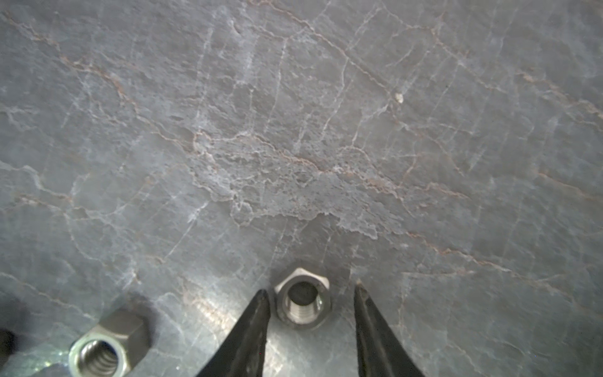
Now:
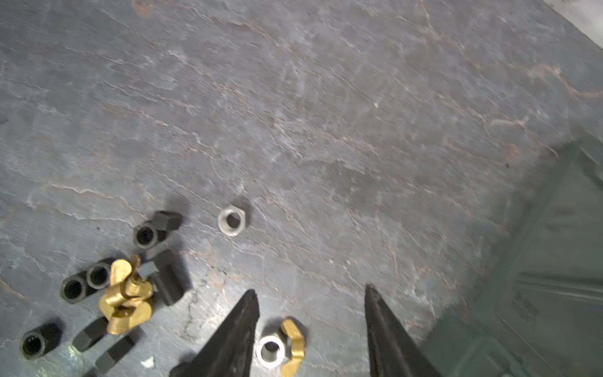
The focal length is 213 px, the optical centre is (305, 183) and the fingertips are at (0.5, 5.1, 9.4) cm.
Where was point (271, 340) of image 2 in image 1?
out of view
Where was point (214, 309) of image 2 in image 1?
out of view
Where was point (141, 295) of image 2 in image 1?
out of view
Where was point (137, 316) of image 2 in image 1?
out of view
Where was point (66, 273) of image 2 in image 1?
out of view
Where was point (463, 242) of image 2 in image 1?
[562, 361]
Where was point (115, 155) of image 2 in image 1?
out of view
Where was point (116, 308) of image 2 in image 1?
out of view
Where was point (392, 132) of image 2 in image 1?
[431, 154]
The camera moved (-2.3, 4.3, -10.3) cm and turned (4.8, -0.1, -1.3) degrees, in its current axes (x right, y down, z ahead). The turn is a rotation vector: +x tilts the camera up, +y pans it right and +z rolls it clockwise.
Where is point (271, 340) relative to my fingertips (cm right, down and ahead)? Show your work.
Match in image 1: out of view, so can't triangulate
Depth ≈ 17.9 cm
Right of the camera ≈ -2.9 cm
Down from the camera ≈ 12.3 cm
From the fingertips = (right, down, depth) − fingertips = (-2.9, 12.3, 17.9) − (0.5, 5.1, 9.4) = (-3.4, 7.2, 8.5) cm
Between the fingers? no
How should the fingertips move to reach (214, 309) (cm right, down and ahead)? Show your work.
Match in image 1: out of view, so can't triangulate
Depth ≈ 19.0 cm
Right of the camera ≈ -8.1 cm
Down from the camera ≈ 10.6 cm
From the fingertips = (right, down, depth) − fingertips = (-8.1, 10.6, 19.0) − (0.5, 5.1, 9.4) = (-8.6, 5.5, 9.6) cm
Between the fingers? no
